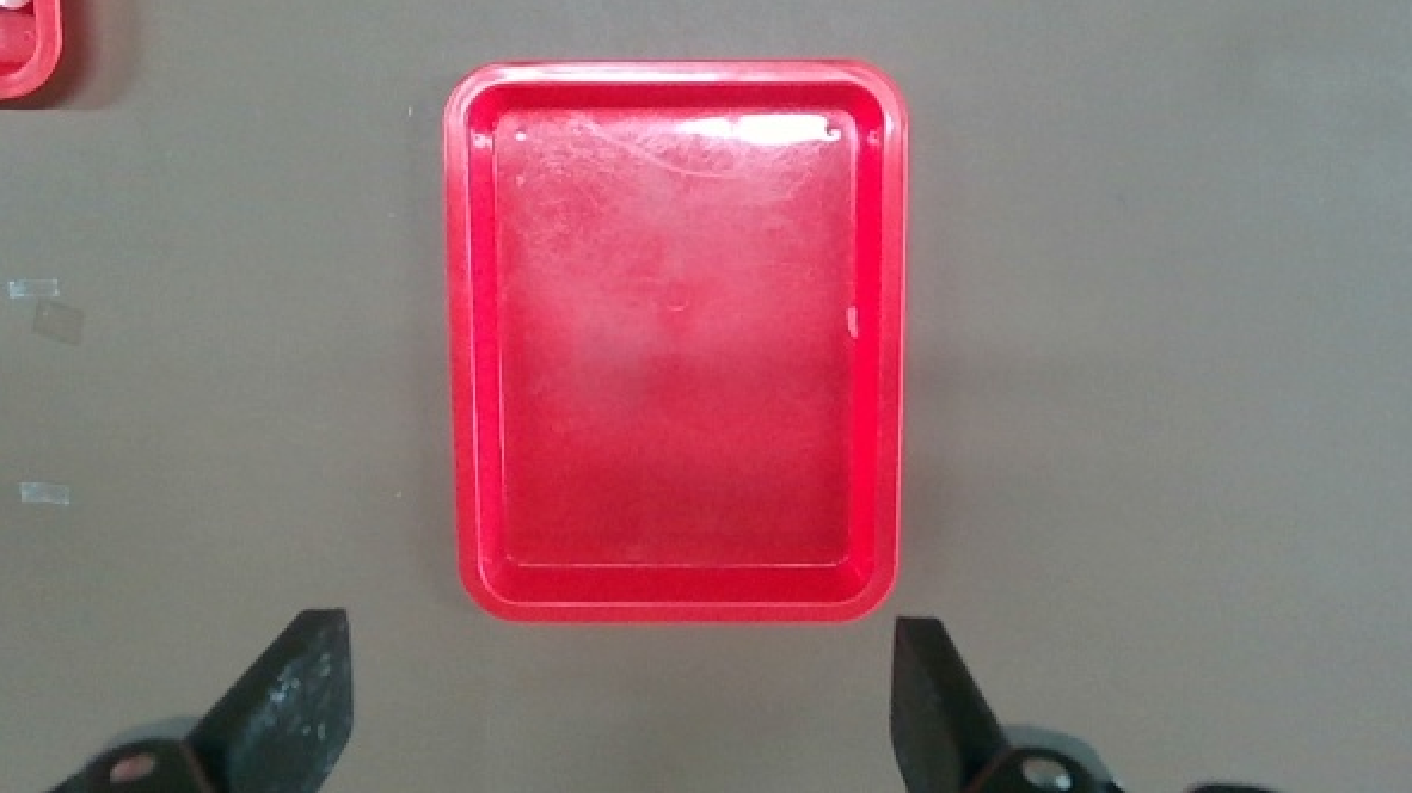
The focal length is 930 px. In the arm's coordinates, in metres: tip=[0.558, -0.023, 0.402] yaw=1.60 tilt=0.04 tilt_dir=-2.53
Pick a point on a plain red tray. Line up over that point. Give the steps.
Plain red tray: at (476, 345)
Spot straight below the gripper: (682, 340)
Offset right in the picture ≈ -0.122 m
Offset up in the picture ≈ 0.002 m
Picture right, in the arm's axes = (cos(yaw), sin(yaw)) = (cos(1.60), sin(1.60)) = (-0.029, 1.000)
Picture up, in the arm's axes = (-sin(yaw), cos(yaw)) = (-1.000, -0.029)
Move = offset right * picture right + offset up * picture up = -0.122 * (-0.029, 1.000) + 0.002 * (-1.000, -0.029) = (0.002, -0.122) m
Goal = tip + move = (0.558, -0.023) + (0.002, -0.122) = (0.560, -0.145) m
Distance to move = sqrt(0.002^2 + (-0.122)^2) = 0.122 m
Lined up already (within 0.02 m)? 0.122 >= 0.02, so no
